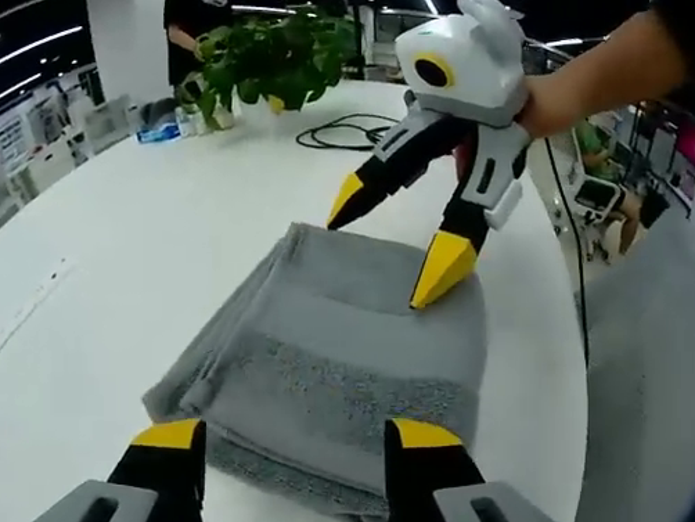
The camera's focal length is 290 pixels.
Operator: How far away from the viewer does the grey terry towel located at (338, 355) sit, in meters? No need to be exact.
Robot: It's 0.16 meters away.
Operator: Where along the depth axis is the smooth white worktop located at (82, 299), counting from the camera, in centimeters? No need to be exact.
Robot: Its depth is about 22 centimeters.
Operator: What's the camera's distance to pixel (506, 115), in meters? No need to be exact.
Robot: Roughly 0.15 meters from the viewpoint.
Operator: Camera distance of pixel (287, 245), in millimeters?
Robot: About 220 millimeters.
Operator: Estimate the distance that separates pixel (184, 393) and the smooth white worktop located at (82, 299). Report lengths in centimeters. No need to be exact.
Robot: About 22 centimeters, straight-line.
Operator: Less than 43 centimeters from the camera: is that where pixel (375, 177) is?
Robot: Yep.
